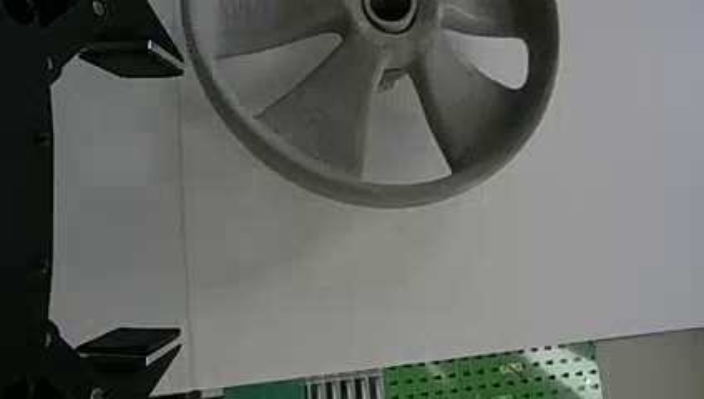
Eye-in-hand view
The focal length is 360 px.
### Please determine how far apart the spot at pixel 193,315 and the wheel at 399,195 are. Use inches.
approx. 9.3 inches

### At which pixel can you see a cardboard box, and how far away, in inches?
This photo doesn't show any cardboard box.

